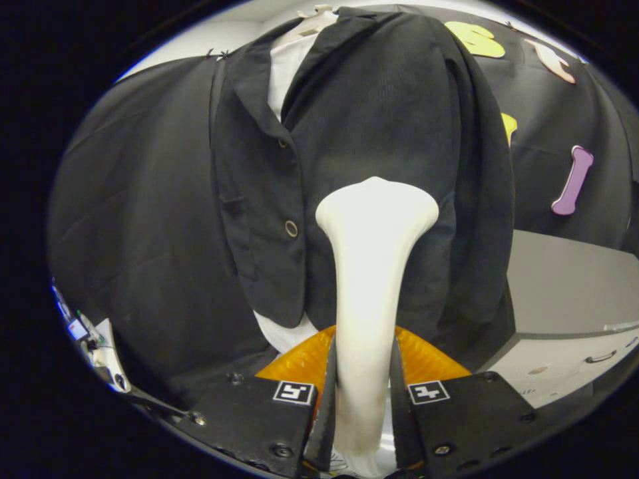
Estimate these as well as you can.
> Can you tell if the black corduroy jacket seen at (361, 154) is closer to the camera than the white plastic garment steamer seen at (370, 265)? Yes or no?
No.
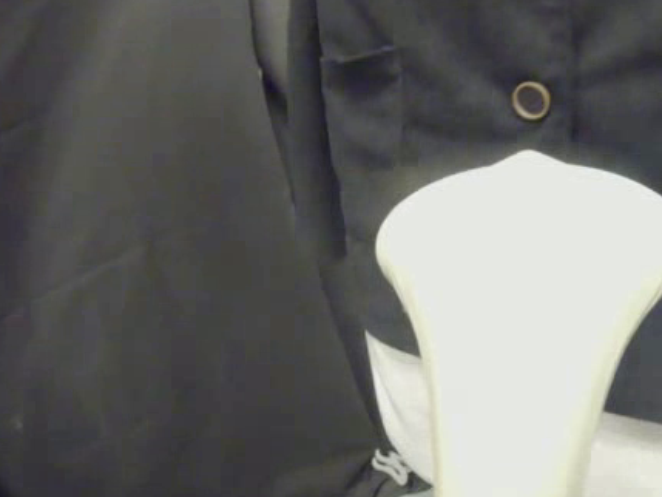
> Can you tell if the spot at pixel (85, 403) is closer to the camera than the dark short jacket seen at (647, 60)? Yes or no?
No.
